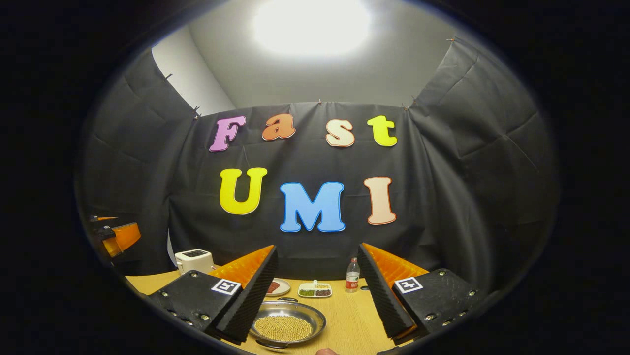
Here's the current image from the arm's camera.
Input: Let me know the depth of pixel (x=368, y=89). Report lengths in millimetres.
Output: Approximately 2011 mm
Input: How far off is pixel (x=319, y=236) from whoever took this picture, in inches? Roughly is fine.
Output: Approximately 31 in
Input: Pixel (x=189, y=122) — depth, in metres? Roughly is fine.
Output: Approximately 1.07 m
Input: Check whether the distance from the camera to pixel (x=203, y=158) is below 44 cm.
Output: No
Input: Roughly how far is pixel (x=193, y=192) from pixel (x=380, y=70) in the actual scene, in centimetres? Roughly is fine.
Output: Approximately 268 cm
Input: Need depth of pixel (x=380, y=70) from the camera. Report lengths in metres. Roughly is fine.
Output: Approximately 1.57 m
